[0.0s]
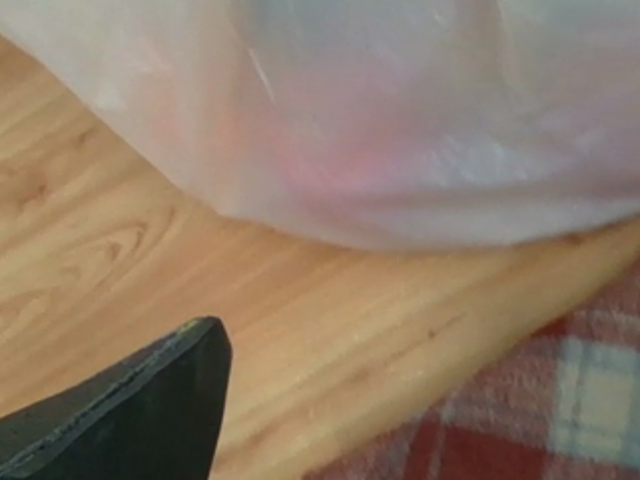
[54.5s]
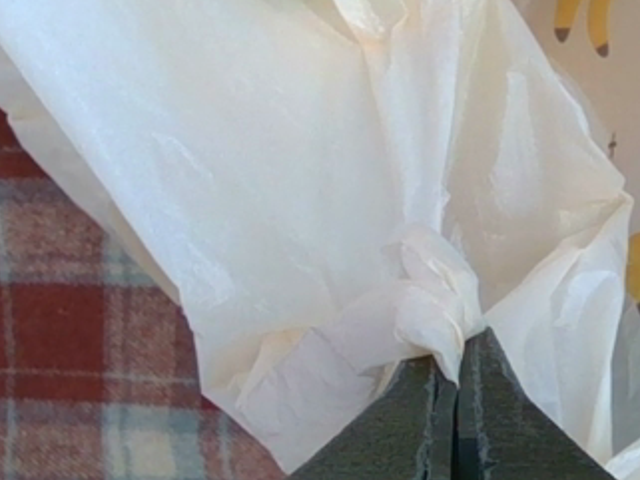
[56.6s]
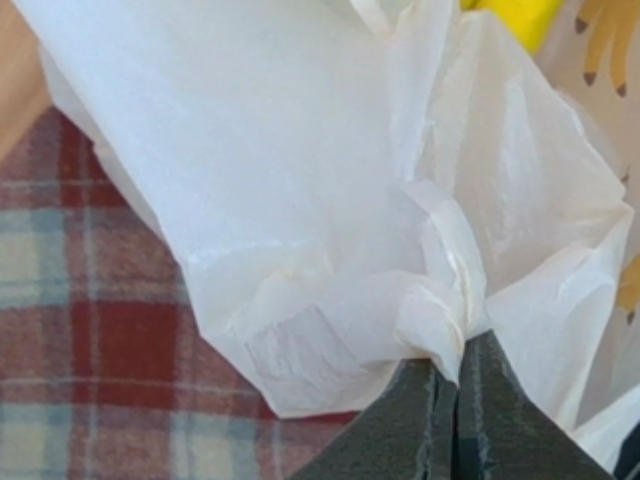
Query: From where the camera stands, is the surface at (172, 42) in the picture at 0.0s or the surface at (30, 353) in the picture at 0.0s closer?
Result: The surface at (172, 42) in the picture at 0.0s
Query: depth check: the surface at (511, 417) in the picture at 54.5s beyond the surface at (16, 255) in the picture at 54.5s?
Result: No
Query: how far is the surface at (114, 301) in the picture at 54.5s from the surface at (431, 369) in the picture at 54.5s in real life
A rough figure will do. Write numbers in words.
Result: Twenty-six centimetres
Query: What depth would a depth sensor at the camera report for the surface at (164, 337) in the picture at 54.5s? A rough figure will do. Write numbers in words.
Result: Thirty-six centimetres
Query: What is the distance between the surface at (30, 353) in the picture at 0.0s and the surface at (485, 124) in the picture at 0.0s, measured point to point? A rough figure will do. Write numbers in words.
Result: Twenty-seven centimetres
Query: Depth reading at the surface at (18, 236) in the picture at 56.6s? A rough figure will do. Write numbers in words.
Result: Forty centimetres
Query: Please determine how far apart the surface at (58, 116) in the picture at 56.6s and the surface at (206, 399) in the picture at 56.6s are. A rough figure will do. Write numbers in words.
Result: Fourteen centimetres
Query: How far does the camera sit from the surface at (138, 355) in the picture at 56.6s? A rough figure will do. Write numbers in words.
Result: Forty-one centimetres
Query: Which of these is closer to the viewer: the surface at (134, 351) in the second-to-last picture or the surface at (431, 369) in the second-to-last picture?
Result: The surface at (431, 369) in the second-to-last picture
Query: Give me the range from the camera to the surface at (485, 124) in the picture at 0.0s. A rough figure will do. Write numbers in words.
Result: Thirty-one centimetres
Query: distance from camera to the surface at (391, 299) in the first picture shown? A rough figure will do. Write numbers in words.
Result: Thirty-nine centimetres
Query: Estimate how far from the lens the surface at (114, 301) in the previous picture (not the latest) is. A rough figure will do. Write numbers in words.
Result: Thirty-seven centimetres
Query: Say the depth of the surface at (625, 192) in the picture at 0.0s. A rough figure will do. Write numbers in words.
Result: Thirty-three centimetres
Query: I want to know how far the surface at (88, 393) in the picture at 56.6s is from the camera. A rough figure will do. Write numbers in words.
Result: Forty-two centimetres
